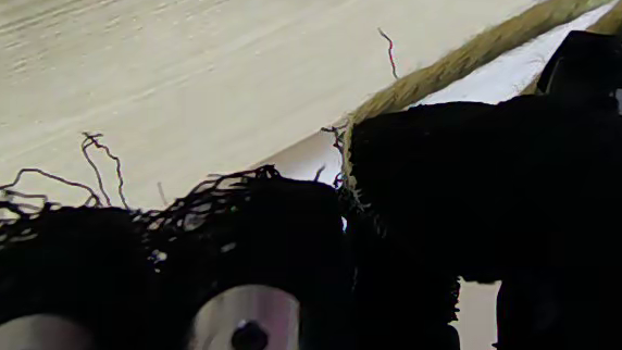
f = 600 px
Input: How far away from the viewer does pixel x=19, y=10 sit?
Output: 160 millimetres
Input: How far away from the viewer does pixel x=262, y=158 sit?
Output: 400 millimetres
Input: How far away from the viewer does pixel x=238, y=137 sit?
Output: 341 millimetres
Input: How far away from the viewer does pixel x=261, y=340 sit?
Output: 80 millimetres
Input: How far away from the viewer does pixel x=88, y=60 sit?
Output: 198 millimetres
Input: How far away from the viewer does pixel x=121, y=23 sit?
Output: 187 millimetres
